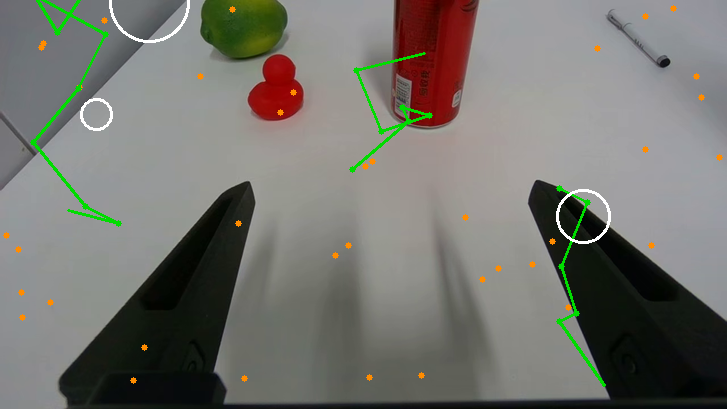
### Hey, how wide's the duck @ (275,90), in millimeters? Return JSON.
{"result_mm": 35}

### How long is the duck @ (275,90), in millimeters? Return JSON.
{"result_mm": 51}

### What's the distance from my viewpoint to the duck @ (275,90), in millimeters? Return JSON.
{"result_mm": 297}

